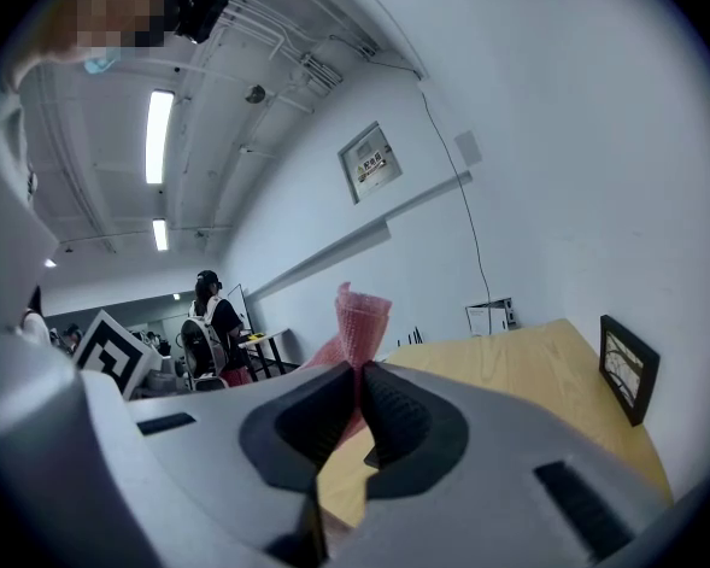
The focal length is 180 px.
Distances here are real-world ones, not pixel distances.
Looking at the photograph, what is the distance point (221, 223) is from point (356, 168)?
11.433ft

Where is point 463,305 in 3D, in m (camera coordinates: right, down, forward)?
(0.692, 0.145, 1.060)

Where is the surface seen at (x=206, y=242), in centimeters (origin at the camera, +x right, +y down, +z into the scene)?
(-380.9, -100.5, 384.6)

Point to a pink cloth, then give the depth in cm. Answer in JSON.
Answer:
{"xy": [359, 322], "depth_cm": 10.5}

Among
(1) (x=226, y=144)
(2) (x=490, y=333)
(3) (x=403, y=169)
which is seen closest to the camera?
(2) (x=490, y=333)

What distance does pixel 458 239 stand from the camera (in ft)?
3.28

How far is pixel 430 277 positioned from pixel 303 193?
1568 mm

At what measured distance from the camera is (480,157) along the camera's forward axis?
0.73 m

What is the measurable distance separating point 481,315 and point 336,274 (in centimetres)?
132.8

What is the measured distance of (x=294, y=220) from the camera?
6.459 feet

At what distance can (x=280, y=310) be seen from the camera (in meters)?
2.79

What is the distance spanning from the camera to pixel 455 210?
0.97 meters

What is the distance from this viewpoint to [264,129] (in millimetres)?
1635

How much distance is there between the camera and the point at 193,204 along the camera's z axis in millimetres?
2518

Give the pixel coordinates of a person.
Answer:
[228, 320]

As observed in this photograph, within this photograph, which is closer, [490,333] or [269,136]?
[490,333]

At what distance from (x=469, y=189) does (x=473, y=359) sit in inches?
37.73

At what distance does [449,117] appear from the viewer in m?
0.80

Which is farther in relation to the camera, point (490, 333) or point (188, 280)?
point (188, 280)
